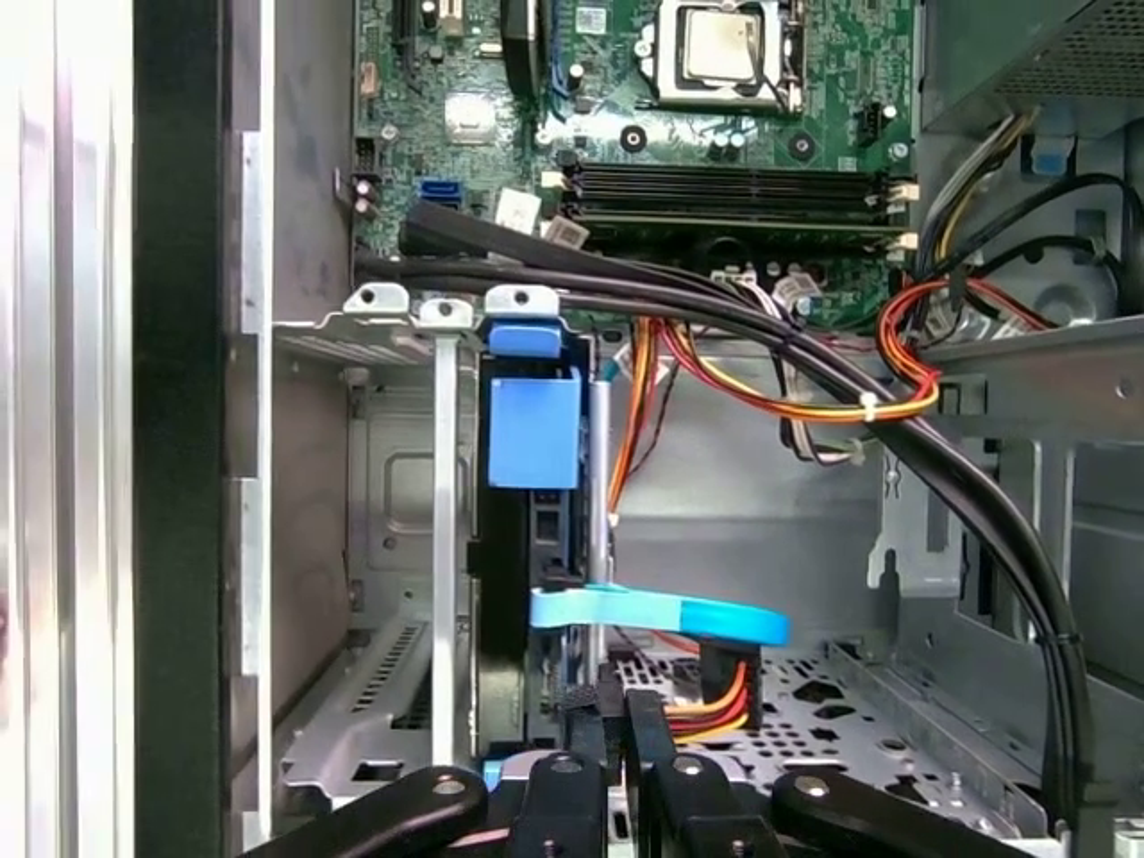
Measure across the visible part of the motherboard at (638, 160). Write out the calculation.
Real size ≈ 24.3 cm
Endpoints: (356, 157), (912, 164)
Apparent size = √((912 - 356)² + (164 - 157)²) = 556 px
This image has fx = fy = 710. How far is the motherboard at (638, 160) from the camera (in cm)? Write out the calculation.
Depth = focal length × real size / apparent size = 710 × 24.3 / 556 = 31.0 cm
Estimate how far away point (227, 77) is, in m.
0.150
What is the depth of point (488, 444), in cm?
17.1
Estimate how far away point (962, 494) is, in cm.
21.9
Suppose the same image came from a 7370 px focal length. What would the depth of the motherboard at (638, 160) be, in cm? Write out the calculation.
Depth = focal length × real size / apparent size = 7370 × 24.3 / 556 = 322.1 cm
